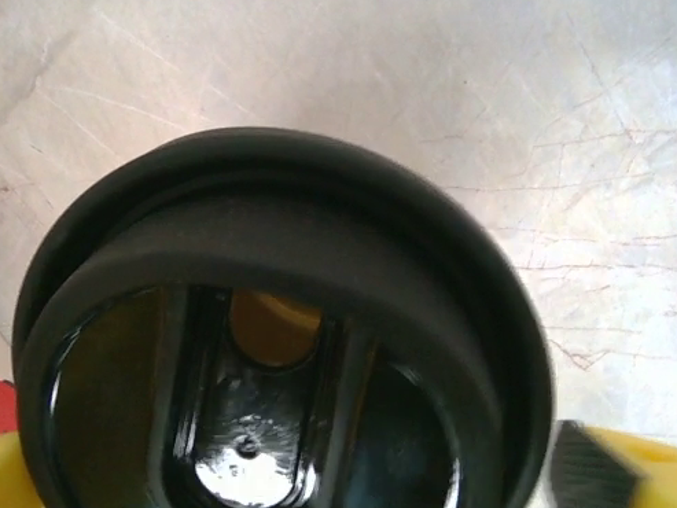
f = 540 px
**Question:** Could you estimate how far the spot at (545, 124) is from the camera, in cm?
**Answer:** 17.2

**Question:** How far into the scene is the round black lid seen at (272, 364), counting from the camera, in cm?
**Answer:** 8.2

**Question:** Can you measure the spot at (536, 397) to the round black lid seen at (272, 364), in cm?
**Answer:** 4.1

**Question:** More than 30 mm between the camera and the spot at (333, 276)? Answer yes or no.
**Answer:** Yes.

